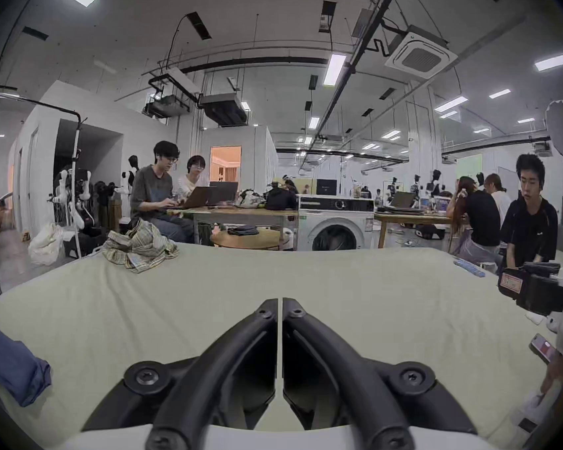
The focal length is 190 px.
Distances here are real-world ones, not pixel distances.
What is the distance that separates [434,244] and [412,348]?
3.777 metres

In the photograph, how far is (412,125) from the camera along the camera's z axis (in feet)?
15.973

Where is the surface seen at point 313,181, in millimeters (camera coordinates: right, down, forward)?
(1283, -1729, 7254)

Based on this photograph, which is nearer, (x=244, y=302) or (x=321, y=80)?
(x=244, y=302)

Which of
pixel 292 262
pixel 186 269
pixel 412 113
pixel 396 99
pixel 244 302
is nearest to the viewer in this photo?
pixel 244 302

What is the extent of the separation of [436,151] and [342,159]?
3.887 meters

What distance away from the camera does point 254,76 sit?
503.1 cm

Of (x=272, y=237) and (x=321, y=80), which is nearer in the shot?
(x=272, y=237)

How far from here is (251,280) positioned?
2.044 ft

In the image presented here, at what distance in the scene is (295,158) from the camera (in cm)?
772.3

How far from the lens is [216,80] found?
16.053ft

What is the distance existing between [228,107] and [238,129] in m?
1.195

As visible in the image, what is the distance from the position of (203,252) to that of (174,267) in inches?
8.82

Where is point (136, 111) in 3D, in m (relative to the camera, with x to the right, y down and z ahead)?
(-3.746, -2.895, 3.300)

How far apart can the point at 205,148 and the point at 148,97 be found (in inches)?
102.09

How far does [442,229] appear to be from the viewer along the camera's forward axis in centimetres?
309.2

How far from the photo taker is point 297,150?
7.583 meters

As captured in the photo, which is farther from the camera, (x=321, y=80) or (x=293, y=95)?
(x=293, y=95)

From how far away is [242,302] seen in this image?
0.483 metres

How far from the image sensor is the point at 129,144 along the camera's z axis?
336.2cm

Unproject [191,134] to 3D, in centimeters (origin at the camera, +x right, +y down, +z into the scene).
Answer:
(-281.4, -282.4, 502.3)

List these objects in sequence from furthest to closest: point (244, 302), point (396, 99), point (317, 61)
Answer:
point (396, 99) → point (317, 61) → point (244, 302)

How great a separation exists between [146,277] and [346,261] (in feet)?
2.686
